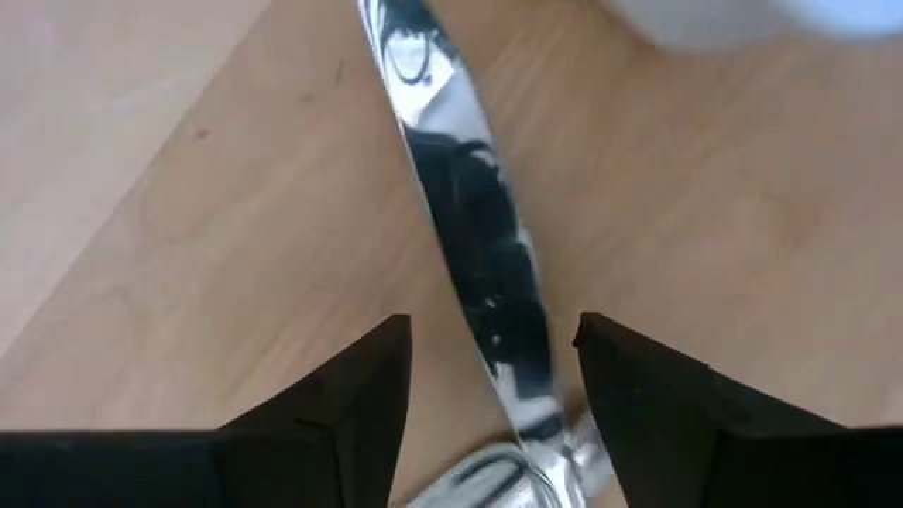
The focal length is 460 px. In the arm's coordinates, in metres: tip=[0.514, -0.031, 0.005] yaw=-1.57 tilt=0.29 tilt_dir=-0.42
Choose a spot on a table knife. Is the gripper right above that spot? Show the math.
Table knife: pixel (473, 242)
Where the gripper would land: (496, 336)
Offset right in the image ≈ -0.006 m
Offset up in the image ≈ 0.023 m
Image right, in the arm's axes = (cos(yaw), sin(yaw)) = (cos(-1.57), sin(-1.57)) = (0.001, -1.000)
Image up, in the arm's axes = (-sin(yaw), cos(yaw)) = (1.000, 0.001)
Move = offset right × image right + offset up × image up = -0.006 × (0.001, -1.000) + 0.023 × (1.000, 0.001) = (0.023, 0.006) m
Target = tip + move = (0.514, -0.031) + (0.023, 0.006) = (0.537, -0.025) m
Length of the move = √(0.023² + 0.006²) = 0.024 m
Lined up (within 0.02 m)? 0.024 ≥ 0.02, so no
